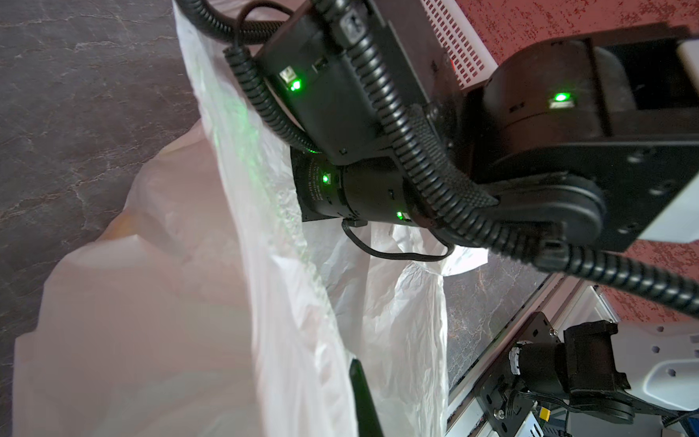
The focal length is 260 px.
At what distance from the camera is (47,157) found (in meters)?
0.25

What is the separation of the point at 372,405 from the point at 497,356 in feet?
1.35

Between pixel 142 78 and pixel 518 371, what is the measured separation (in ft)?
1.97

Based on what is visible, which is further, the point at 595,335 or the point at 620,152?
the point at 595,335

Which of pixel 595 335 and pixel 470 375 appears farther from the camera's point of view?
pixel 470 375

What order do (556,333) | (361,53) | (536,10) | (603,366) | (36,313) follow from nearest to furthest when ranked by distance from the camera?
(361,53) → (36,313) → (603,366) → (556,333) → (536,10)

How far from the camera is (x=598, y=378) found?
0.850 ft

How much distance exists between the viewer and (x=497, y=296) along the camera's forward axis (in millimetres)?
435

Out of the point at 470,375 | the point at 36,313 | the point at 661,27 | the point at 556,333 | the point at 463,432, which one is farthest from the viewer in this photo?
the point at 556,333

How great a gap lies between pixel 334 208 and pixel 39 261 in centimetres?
26.3

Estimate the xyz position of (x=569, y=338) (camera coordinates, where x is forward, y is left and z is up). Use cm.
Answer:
(29.8, -24.6, -12.6)

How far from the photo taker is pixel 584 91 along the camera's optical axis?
94 mm

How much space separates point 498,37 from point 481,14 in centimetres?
6.3

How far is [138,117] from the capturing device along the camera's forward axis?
302 millimetres

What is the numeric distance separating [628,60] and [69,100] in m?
0.44

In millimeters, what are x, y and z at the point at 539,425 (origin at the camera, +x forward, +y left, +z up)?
(373, -267, -272)

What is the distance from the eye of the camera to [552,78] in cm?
9.9

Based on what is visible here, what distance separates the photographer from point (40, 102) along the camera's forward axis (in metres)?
0.27

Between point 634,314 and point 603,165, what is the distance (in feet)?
2.24

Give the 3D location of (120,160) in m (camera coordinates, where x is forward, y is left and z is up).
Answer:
(0.278, 0.242, 0.057)

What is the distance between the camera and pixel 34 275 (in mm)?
219

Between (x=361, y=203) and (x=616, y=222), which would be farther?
(x=361, y=203)

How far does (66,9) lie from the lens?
31.3 centimetres
